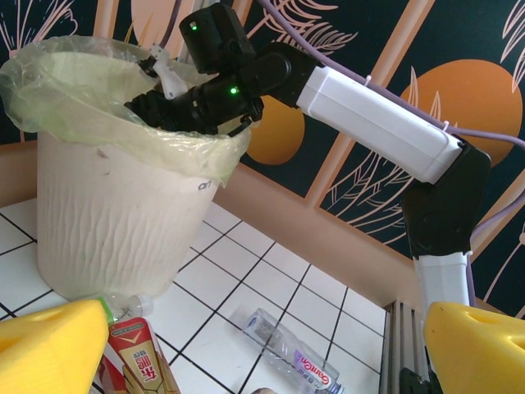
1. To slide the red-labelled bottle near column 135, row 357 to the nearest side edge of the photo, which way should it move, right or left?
left
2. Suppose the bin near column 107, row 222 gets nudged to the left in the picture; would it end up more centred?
no
